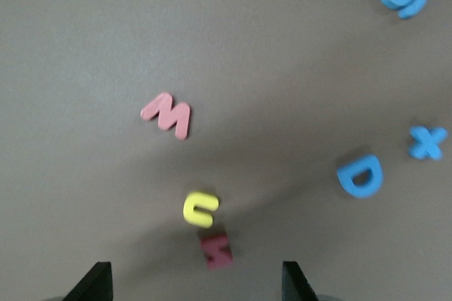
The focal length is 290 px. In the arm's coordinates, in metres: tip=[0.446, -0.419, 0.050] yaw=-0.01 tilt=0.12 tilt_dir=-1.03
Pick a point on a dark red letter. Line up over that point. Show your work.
Dark red letter: at (216, 249)
Where the gripper would land: (197, 224)
Offset right in the picture ≈ 0.014 m
Offset up in the picture ≈ -0.019 m
Picture right, in the arm's axes = (cos(yaw), sin(yaw)) = (cos(-0.01), sin(-0.01)) = (1.000, -0.010)
Picture up, in the arm's axes = (-sin(yaw), cos(yaw)) = (0.010, 1.000)
Move = offset right × picture right + offset up × picture up = 0.014 × (1.000, -0.010) + (-0.019) × (0.010, 1.000) = (0.014, -0.019) m
Target = tip + move = (0.446, -0.419) + (0.014, -0.019) = (0.460, -0.438) m
Length of the move = √(0.014² + (-0.019)²) = 0.024 m
Lined up before moving (within 0.02 m)? 0.024 ≥ 0.02, so no
